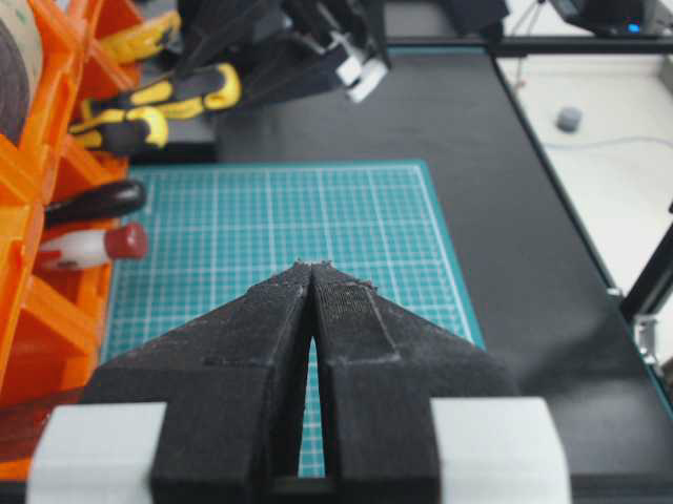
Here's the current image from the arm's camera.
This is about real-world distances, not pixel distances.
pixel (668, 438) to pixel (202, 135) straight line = 455 millimeters
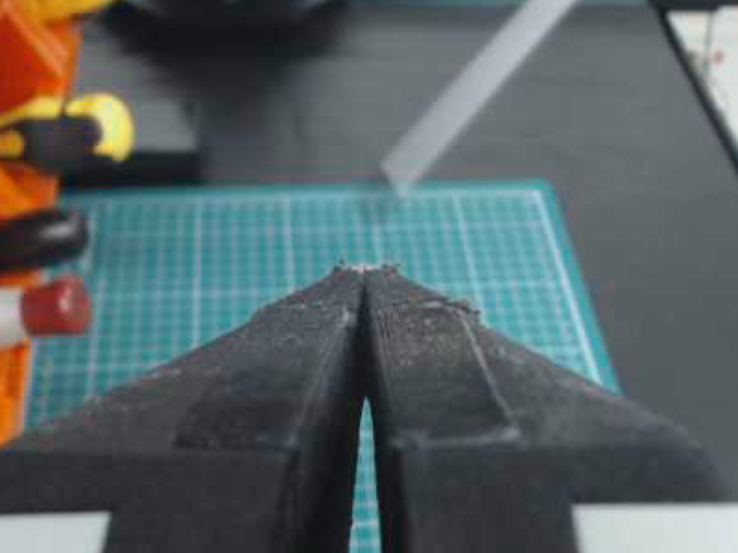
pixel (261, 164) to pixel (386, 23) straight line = 181 millimeters
